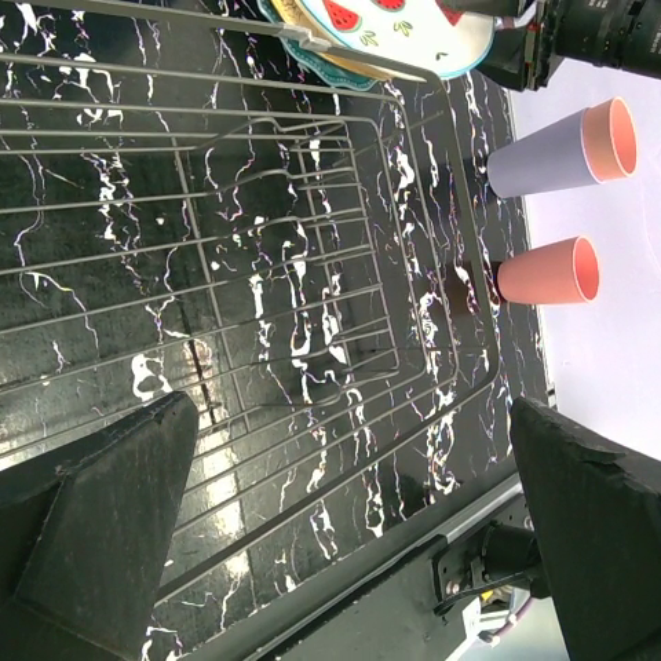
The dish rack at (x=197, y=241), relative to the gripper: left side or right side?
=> Left
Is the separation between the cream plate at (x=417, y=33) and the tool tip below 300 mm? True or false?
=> False
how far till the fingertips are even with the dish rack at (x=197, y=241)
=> 203 mm
